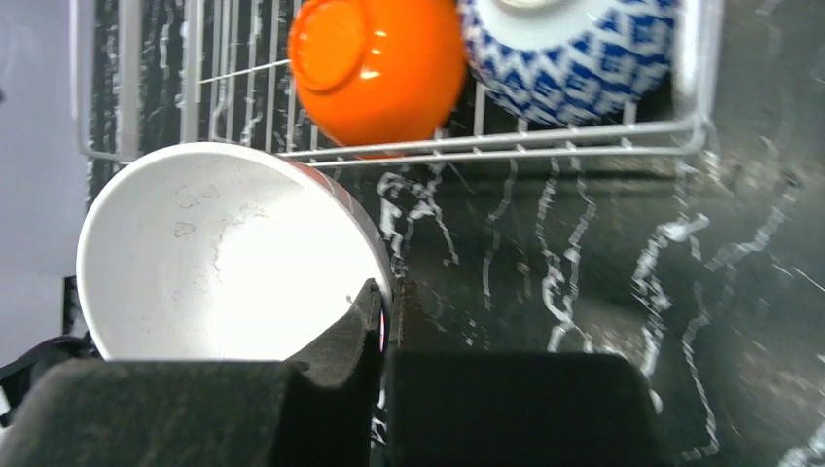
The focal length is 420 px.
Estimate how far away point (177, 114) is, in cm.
49.8
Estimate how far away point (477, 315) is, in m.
0.295
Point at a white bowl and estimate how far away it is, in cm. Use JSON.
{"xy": [571, 55], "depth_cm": 17.7}
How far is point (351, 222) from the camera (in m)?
0.125
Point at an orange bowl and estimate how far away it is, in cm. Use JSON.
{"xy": [376, 49], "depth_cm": 21.9}
